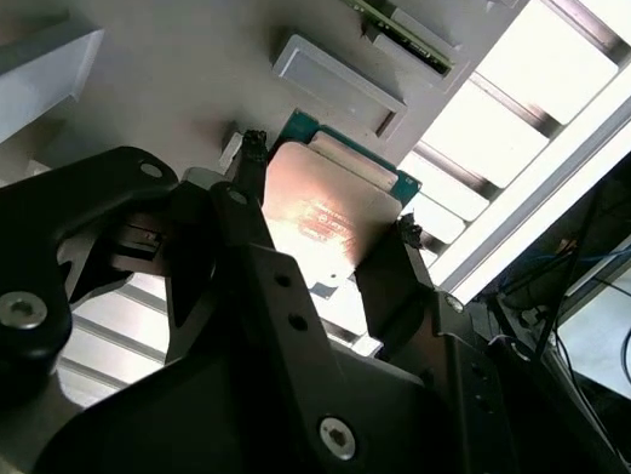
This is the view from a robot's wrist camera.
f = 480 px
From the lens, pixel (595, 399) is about 1.529 metres away.
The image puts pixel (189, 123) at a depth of 0.216 metres.
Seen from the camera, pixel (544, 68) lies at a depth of 0.217 metres.
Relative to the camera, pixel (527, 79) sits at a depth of 0.219 metres.
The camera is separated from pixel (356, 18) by 0.196 metres.
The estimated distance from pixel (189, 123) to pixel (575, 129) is 0.181 metres.
